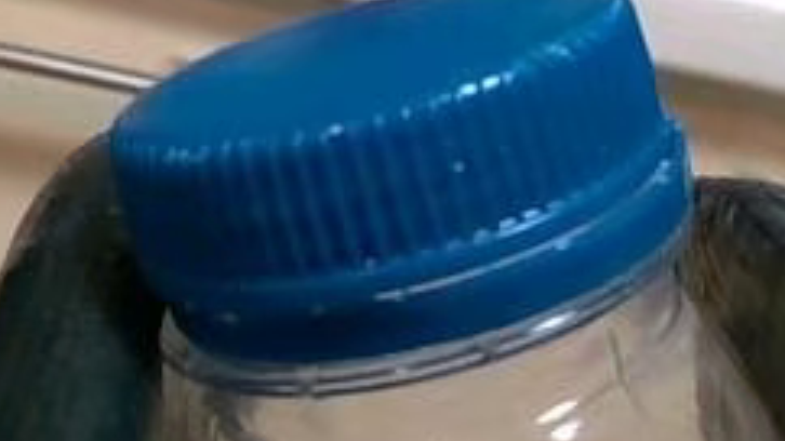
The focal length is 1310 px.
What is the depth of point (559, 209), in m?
0.067
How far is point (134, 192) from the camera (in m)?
0.071
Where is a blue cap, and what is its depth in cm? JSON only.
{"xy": [426, 166], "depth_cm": 6.4}
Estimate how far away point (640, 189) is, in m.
0.072
